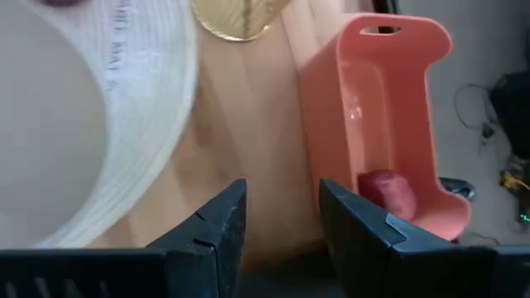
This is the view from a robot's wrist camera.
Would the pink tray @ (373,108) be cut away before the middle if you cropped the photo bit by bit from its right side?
yes
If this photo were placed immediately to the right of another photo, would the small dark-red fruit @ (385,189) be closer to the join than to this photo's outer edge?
no
